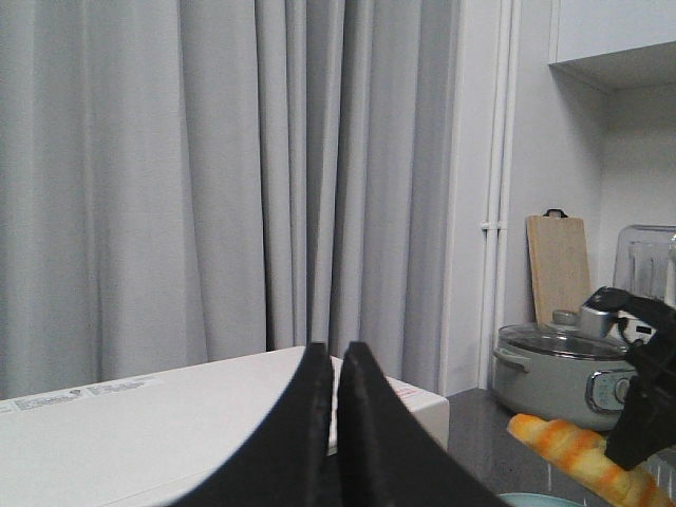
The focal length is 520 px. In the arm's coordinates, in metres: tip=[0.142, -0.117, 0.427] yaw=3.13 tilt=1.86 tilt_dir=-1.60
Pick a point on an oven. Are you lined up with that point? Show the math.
Oven: at (160, 424)
Where the gripper would land if it went straight down: below the picture
Gap right in the picture ~ -0.127 m
Gap up in the picture ~ 0.258 m
Picture right, in the arm's axes = (cos(yaw), sin(yaw)) = (cos(3.13), sin(3.13)) = (-1.000, 0.012)
Picture up, in the arm's axes = (-sin(yaw), cos(yaw)) = (-0.012, -1.000)
Move = gap right * picture right + gap up * picture up = -0.127 * (-1.000, 0.012) + 0.258 * (-0.012, -1.000) = (0.124, -0.260) m
Target = tip + move = (0.142, -0.117) + (0.124, -0.260) = (0.266, -0.377) m
Length of the move = sqrt(0.124**2 + (-0.260)**2) = 0.288 m
Lined up (within 0.02 m)? 0.288 >= 0.02, so no
